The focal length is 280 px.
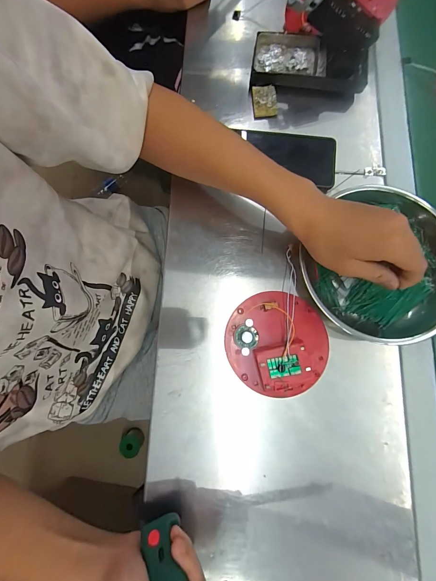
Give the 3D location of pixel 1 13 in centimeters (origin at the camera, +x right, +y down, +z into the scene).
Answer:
(-13.7, -17.6, 14.7)

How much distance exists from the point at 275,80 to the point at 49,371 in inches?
19.90

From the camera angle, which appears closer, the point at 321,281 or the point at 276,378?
the point at 276,378

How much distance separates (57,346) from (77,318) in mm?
50

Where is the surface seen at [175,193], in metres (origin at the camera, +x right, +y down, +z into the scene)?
(-0.066, -0.152, 0.409)

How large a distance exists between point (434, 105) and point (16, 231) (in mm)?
608

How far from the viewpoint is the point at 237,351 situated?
354 mm

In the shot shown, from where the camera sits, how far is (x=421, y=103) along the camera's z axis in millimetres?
439

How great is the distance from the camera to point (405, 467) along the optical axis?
0.36 meters

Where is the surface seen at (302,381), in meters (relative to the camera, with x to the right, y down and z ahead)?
(0.095, 0.102, 0.340)

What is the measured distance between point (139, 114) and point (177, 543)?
415mm

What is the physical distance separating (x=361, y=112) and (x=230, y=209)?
0.793 ft

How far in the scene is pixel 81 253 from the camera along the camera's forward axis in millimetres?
346

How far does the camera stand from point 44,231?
0.881ft

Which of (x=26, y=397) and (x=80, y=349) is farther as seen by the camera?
(x=80, y=349)

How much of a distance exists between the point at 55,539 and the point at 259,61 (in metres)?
0.66

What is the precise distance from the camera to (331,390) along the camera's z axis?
35.7 centimetres

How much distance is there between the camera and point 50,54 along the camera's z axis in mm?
178

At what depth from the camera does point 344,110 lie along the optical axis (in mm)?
428

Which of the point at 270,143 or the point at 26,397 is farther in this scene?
the point at 270,143

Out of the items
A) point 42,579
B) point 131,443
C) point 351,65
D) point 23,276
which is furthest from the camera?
point 131,443

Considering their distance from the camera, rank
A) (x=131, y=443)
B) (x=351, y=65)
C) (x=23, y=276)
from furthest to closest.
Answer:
(x=131, y=443)
(x=351, y=65)
(x=23, y=276)

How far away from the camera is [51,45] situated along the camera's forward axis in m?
0.18
